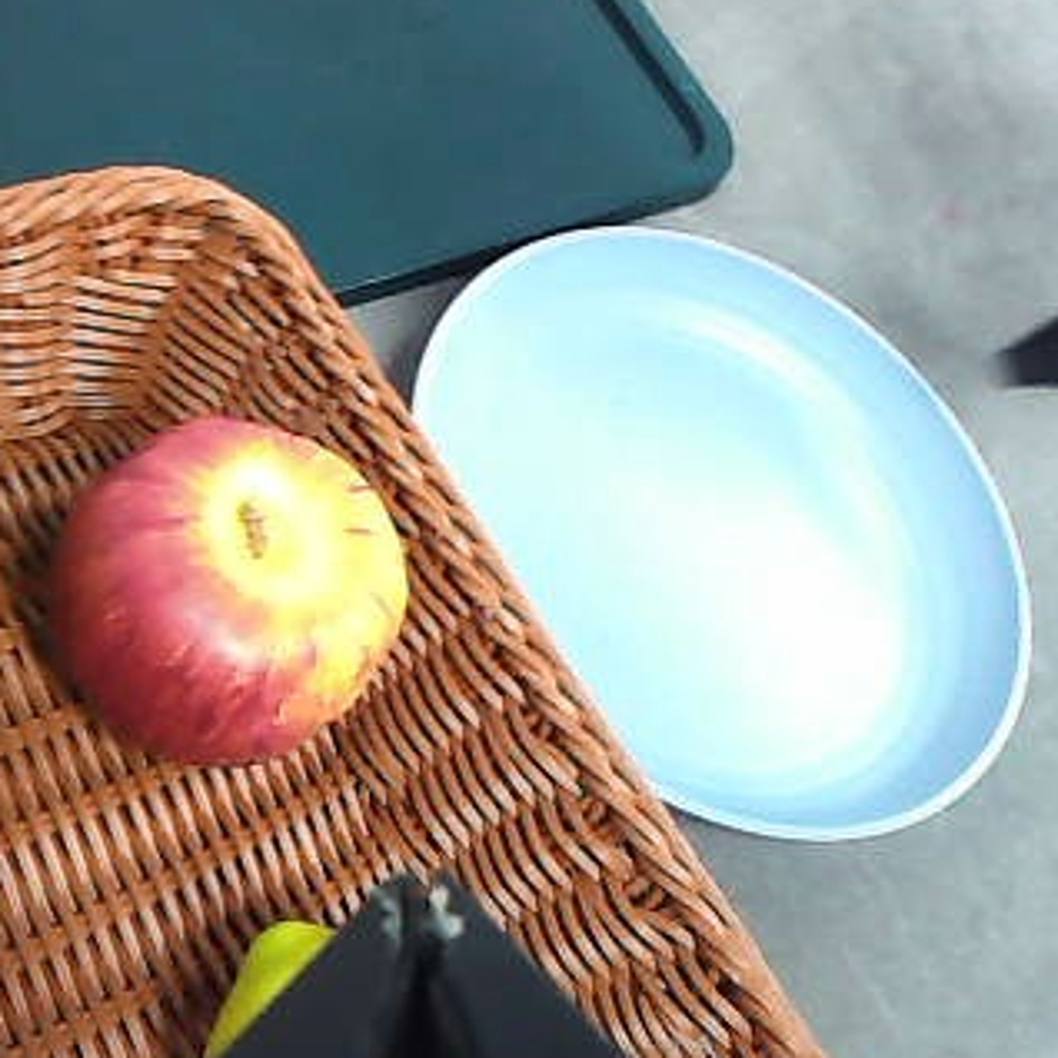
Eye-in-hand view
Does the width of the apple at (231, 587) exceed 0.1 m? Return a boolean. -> False
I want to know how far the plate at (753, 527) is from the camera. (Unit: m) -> Around 0.467 m.
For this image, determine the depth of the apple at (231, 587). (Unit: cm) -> That's 30.1 cm.
